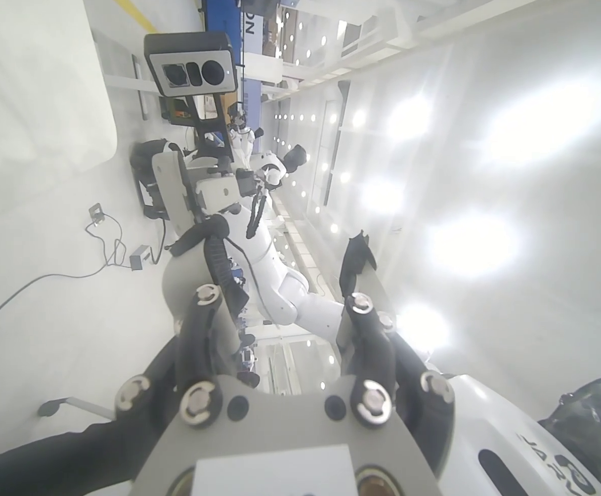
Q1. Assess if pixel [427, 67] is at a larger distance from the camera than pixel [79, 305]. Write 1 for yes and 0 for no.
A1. 1

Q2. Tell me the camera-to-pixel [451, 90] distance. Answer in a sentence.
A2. The z-distance from the camera to pixel [451, 90] is 3.76m.

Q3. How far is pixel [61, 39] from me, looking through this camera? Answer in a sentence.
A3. In this image, the depth of pixel [61, 39] is roughly 0.26m.

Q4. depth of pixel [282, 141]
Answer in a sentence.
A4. The z-distance from the camera to pixel [282, 141] is 7.75m.

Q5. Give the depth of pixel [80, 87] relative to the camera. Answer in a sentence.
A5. Relative to the camera, pixel [80, 87] sits at a depth of 0.29m.

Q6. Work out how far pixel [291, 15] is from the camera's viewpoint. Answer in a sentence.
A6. Pixel [291, 15] is at a depth of 5.80m.

